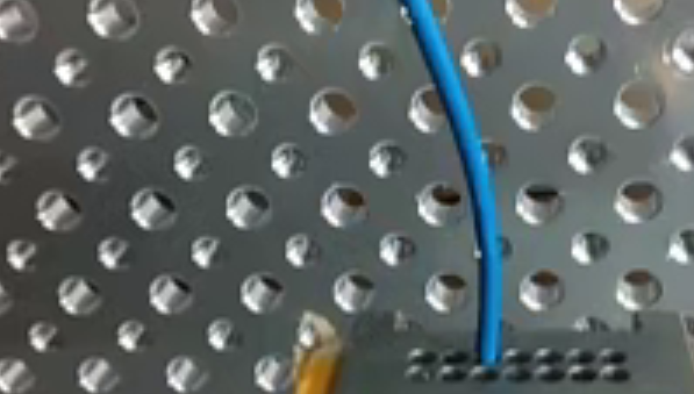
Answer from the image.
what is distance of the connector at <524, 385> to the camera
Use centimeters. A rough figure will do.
12 centimeters from the camera.
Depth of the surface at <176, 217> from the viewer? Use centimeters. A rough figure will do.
23 centimeters from the camera.
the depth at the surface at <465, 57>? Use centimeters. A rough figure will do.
It's roughly 20 centimeters from the lens.
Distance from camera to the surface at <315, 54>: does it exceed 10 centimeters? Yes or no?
yes
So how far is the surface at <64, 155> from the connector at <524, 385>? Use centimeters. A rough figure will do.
roughly 14 centimeters
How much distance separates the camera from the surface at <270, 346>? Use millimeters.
It's 235 millimeters away.
